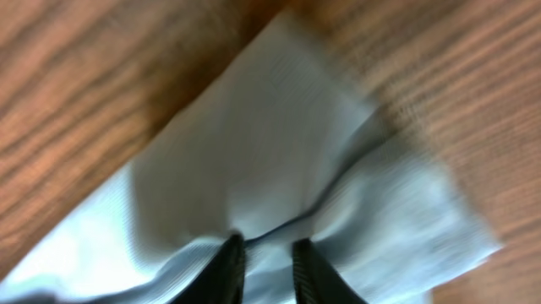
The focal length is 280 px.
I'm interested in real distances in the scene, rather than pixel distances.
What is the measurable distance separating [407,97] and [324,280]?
5.2cm

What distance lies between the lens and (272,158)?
8.3cm

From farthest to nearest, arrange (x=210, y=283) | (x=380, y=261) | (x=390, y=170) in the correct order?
(x=380, y=261) → (x=390, y=170) → (x=210, y=283)

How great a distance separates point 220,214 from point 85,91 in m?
0.054

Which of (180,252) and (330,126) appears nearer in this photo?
(330,126)

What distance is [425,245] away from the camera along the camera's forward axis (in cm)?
10.5

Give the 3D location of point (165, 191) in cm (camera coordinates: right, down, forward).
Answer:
(-3.4, 1.3, 9.1)

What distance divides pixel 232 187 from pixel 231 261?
0.076 ft

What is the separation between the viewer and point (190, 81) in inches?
2.84

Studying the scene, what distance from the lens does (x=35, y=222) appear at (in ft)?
0.348

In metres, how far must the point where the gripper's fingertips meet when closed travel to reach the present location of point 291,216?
0.015

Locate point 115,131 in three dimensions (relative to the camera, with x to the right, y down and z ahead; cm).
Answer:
(-4.6, -0.6, 8.1)

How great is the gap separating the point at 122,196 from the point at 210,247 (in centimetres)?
3.6

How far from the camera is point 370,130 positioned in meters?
0.079

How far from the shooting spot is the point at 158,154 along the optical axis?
0.085 m

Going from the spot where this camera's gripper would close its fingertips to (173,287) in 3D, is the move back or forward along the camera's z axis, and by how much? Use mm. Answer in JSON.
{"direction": "forward", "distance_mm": 20}

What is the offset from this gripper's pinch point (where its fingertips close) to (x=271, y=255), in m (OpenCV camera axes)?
(0.002, 0.005, 0.009)

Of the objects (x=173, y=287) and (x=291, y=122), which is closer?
(x=291, y=122)

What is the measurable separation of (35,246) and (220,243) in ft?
0.270

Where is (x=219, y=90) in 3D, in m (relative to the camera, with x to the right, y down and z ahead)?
(-0.013, -0.016, 0.073)

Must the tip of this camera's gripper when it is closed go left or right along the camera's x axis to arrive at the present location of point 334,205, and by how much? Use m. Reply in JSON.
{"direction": "right", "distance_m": 0.022}

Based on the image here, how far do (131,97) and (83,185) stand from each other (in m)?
0.042

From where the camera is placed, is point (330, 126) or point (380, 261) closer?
point (330, 126)

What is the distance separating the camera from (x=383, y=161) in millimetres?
85

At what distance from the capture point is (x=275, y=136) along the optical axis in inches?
3.13

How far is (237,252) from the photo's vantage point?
85mm

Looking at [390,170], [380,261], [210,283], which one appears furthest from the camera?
[380,261]
